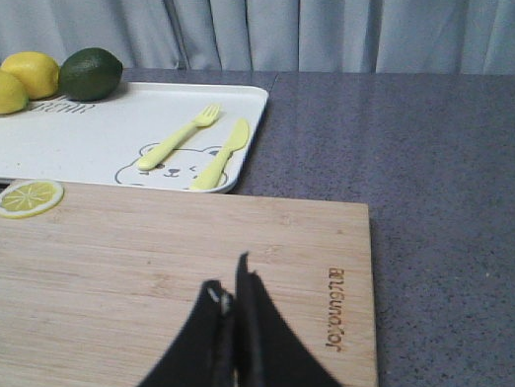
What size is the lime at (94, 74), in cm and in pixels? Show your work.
Actual size ≈ 7.9 cm
Edges: (59, 74), (120, 74)
Apparent size = 120 − 59 = 61 px
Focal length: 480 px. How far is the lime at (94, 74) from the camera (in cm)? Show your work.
Distance = focal length × actual size / apparent size = 480 × 7.9 / 61 = 62.2 cm
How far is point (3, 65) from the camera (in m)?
0.652
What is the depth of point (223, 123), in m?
0.580
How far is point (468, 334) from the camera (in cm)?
30.6
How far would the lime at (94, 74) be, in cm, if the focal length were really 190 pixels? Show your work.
Distance = focal length × actual size / apparent size = 190 × 7.9 / 61 = 24.6 cm
